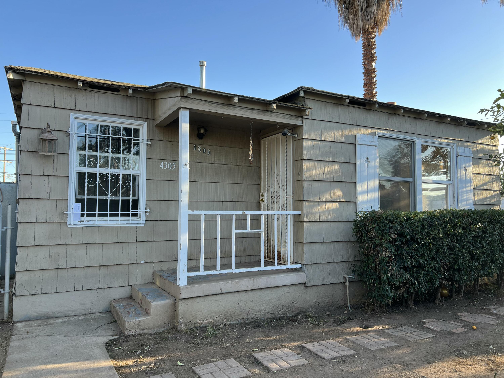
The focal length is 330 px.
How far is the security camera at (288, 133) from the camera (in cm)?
438.7
